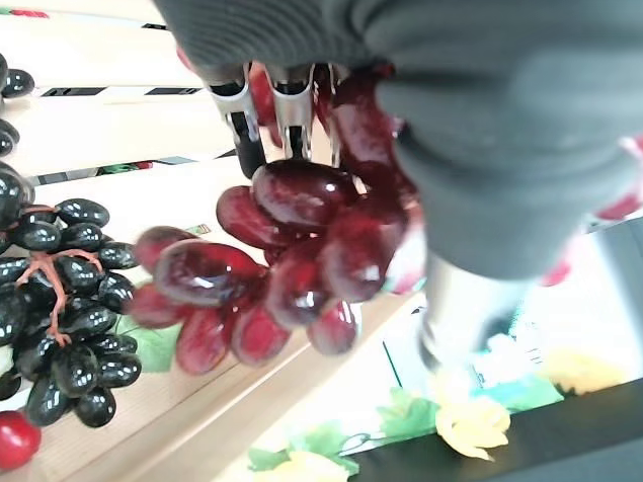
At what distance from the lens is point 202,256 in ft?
0.29

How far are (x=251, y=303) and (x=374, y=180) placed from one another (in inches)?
1.90

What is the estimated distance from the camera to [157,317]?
0.12 meters

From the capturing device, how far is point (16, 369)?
0.17 metres

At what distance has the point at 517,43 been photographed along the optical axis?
0.120 feet

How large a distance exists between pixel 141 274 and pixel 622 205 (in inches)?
11.72

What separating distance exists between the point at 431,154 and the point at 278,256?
0.174ft

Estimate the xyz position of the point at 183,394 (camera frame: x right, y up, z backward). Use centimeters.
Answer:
(-11.3, -12.7, -25.8)

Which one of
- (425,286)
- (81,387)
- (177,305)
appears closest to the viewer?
(425,286)

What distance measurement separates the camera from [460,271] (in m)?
0.06

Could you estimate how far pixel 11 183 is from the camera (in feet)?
0.54

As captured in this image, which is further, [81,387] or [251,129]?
[81,387]

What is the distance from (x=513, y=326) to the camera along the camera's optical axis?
0.230 feet

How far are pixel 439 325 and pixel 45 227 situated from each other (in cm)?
21.3

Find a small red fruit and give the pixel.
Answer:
(13, 438)

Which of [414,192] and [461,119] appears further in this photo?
[414,192]

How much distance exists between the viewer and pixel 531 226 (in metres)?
0.05

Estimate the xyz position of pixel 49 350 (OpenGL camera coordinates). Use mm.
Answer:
(-152, -62, -177)
